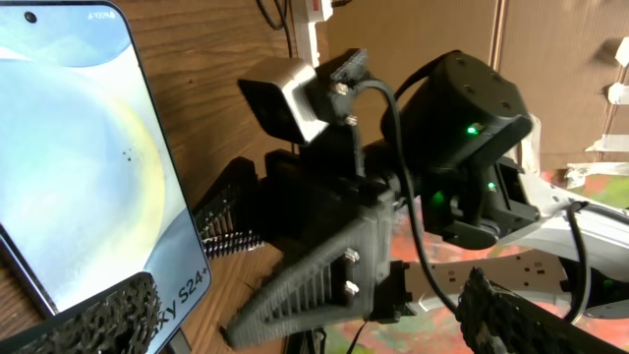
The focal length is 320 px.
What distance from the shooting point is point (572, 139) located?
35.02 inches

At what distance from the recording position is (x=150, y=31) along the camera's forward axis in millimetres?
178

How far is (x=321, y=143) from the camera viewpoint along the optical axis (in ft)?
0.600

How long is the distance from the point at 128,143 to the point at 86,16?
2.08 inches

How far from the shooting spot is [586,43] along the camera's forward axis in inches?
30.59

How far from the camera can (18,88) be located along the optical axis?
10.3 cm

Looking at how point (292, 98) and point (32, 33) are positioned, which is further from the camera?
point (292, 98)

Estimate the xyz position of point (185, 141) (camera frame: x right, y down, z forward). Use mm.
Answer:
(-85, -24, 208)

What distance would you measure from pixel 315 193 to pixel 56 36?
0.128m

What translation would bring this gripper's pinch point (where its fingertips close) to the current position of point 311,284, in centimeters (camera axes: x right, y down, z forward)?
(-0.1, 1.6, 5.5)

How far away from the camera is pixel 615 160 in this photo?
0.901 m

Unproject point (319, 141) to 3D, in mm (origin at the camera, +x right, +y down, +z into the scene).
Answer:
(3, -21, 182)

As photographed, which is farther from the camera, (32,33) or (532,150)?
(532,150)

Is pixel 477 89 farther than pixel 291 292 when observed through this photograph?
Yes

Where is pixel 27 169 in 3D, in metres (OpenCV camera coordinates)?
(-0.096, -0.003, 0.105)

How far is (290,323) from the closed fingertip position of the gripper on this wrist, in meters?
0.064

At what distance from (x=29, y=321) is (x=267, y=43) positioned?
33.7 centimetres

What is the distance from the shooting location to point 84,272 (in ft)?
0.408

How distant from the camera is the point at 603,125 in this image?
0.860 meters

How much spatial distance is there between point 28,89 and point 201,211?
3.99 inches

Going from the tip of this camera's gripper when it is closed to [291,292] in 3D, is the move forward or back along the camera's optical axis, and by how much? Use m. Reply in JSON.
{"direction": "forward", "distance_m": 0.049}

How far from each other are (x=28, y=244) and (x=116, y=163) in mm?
46

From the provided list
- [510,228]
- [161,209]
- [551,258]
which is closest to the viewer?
[161,209]

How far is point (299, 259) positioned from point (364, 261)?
0.033 metres

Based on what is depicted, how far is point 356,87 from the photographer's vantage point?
0.162 meters

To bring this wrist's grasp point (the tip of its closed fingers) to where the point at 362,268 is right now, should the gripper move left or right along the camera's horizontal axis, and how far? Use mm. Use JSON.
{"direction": "right", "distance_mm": 24}

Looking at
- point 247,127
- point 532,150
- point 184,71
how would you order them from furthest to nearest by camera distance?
point 532,150 > point 247,127 > point 184,71
